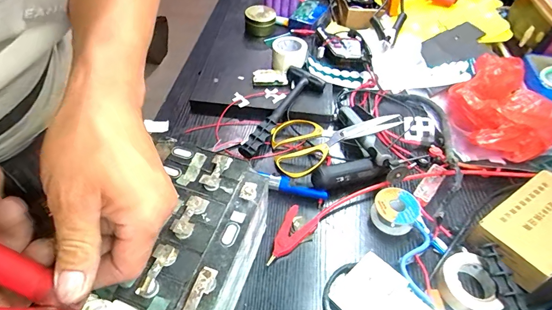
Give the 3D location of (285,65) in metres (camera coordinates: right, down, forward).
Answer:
(0.016, -0.157, 0.597)

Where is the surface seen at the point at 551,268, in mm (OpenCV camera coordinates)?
(287, 118, 362)

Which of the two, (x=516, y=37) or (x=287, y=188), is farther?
(x=516, y=37)

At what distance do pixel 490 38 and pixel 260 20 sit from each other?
47.3 centimetres

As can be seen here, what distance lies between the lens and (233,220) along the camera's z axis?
1.029 feet

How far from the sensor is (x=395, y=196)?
435 millimetres

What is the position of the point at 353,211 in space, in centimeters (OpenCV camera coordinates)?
(10.4, 7.6, 45.3)

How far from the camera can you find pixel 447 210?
1.486 ft

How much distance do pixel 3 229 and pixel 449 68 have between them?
62.7 centimetres

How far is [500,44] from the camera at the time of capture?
679mm

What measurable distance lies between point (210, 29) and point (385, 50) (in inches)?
14.23

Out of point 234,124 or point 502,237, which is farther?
point 234,124

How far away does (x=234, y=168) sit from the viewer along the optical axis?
1.159ft

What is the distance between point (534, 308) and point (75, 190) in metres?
0.442

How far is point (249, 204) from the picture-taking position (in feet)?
1.065

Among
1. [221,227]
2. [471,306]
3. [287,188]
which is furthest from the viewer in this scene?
[287,188]

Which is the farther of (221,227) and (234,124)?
(234,124)

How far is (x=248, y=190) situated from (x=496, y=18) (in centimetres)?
67.0

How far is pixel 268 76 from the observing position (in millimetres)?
598

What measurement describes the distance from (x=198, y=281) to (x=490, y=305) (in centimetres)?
30.4

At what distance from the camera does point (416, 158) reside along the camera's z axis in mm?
513

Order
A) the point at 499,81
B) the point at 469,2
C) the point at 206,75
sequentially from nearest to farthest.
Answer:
the point at 499,81 → the point at 206,75 → the point at 469,2

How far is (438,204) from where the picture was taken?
464 millimetres
